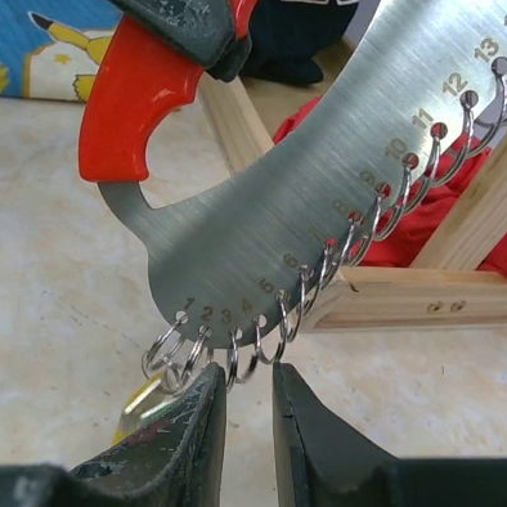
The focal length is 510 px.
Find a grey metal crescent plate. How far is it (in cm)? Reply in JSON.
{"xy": [227, 246], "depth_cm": 14.3}
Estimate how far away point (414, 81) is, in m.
0.124
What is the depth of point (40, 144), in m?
0.400
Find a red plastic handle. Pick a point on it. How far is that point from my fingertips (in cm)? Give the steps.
Where the fingertips would meet: at (252, 373), depth ≈ 14.9 cm
Red plastic handle: at (143, 81), depth ≈ 13.4 cm
Forward = object depth - fingertip depth = 13.4 - 14.9 = -1.5 cm
Right of the fingertips ≈ -2.9 cm
Down from the fingertips ≈ -8.0 cm
Total distance = √(forward² + right² + down²) = √((-1.5)² + (-2.9)² + (-8.0)²) = 8.6 cm
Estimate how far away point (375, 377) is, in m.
0.346
